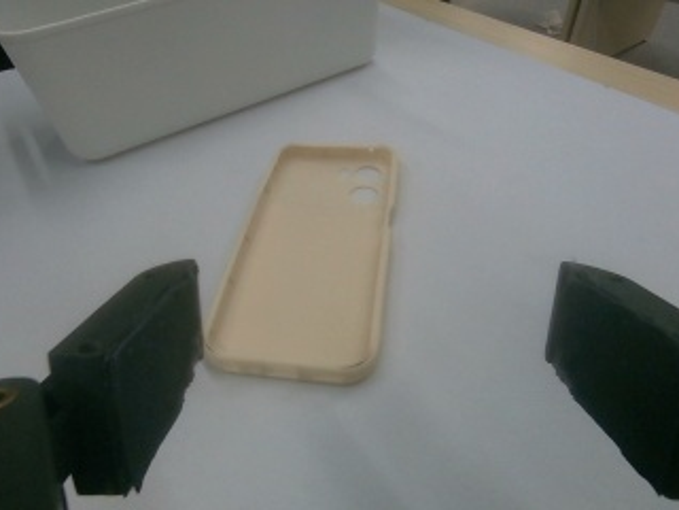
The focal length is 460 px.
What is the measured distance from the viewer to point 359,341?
215mm

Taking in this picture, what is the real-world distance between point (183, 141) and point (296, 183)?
10.5 cm

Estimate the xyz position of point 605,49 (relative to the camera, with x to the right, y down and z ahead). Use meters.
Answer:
(1.041, -0.802, 1.806)

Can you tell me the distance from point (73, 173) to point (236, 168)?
0.117 m

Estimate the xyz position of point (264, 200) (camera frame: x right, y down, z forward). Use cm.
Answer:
(-4.7, -3.4, 28.5)

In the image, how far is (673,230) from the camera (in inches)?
9.99

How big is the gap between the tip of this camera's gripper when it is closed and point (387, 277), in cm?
13.1

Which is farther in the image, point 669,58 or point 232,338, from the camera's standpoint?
point 669,58

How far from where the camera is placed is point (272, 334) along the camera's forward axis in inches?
8.64

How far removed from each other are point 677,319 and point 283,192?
0.795 ft

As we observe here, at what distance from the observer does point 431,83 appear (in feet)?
1.243

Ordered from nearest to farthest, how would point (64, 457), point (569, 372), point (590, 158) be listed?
point (64, 457) → point (569, 372) → point (590, 158)

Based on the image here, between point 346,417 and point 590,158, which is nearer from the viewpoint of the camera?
point 346,417

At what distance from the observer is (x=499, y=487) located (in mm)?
170

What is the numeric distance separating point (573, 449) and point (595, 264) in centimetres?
10.2

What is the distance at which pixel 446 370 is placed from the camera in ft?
0.668

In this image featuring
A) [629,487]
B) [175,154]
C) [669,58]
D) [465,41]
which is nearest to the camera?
[629,487]

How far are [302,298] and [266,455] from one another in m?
0.077

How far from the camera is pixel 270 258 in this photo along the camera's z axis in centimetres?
25.3

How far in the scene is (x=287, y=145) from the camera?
316mm

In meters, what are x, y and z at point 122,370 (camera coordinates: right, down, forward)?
(-0.031, 0.016, 0.065)

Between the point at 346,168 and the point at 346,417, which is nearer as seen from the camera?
the point at 346,417

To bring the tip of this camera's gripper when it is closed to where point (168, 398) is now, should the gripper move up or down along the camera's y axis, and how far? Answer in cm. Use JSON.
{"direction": "down", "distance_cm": 1.8}

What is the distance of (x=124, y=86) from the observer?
0.988ft

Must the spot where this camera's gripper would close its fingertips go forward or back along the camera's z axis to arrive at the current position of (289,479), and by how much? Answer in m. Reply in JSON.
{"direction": "forward", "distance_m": 0.063}

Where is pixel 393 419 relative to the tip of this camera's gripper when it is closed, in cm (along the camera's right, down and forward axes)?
(1.5, 6.1, 7.7)

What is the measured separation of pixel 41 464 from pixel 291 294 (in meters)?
0.186
